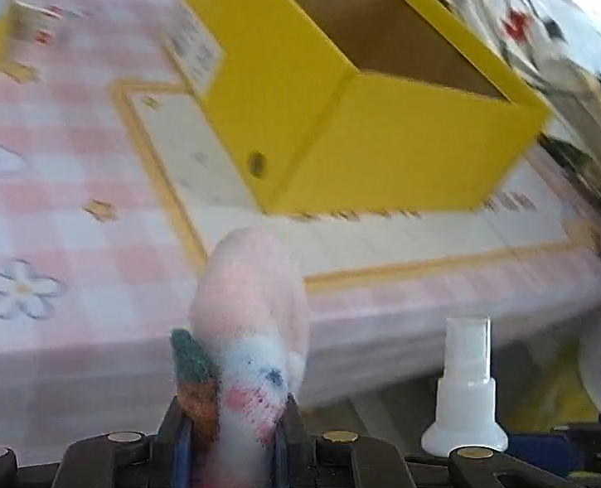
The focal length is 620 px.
The camera's distance to pixel 597,224 comes out to 68.1 cm.
From the viewpoint of this photo, pixel 21,437 is 28.9 cm away.
Of pixel 76,167 and pixel 428,284, the shallower in depth is pixel 76,167.
Comparing pixel 376,8 with pixel 309,217, the object at greater depth is pixel 376,8.
Pixel 23,116 is at a depth of 35.9 cm.
The direct distance between pixel 76,167 and pixel 597,224 works out to 58.9 cm.
From pixel 428,284 to pixel 376,8 it is 29.9 cm.
